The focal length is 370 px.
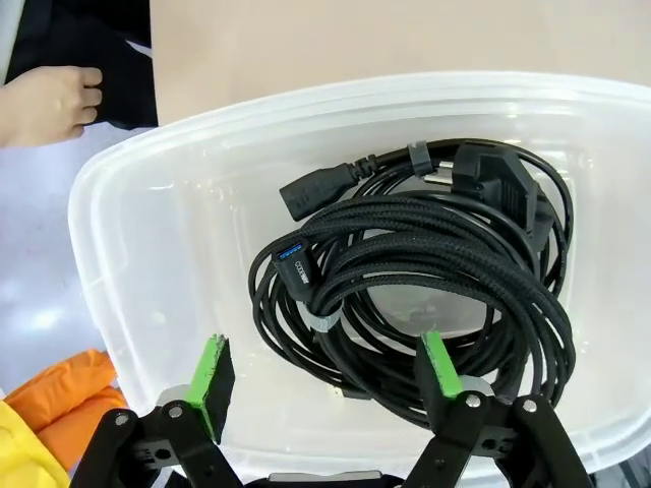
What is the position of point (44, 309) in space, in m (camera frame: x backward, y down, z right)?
(-1.567, 0.317, -1.512)

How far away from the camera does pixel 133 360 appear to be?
185 millimetres

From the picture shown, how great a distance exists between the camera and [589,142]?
0.204 meters

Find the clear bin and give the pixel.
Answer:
[131,254]

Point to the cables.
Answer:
[426,276]

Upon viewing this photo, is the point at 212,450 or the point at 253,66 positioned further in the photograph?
the point at 253,66

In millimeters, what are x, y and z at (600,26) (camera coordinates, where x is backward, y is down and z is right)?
(-176, -164, 202)

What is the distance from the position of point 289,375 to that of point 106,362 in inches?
46.22

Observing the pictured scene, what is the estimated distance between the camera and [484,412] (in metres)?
0.090

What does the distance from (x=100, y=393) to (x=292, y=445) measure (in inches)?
47.02

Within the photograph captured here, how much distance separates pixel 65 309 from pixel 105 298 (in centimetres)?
183.0

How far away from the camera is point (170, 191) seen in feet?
0.699

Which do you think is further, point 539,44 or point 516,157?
point 539,44

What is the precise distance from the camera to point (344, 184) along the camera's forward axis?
0.211 meters

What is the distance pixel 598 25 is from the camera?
6.92 inches

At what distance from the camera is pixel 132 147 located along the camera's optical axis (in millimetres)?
140

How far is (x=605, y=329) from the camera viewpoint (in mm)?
234

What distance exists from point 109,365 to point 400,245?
1330mm

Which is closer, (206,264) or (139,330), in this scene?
(139,330)
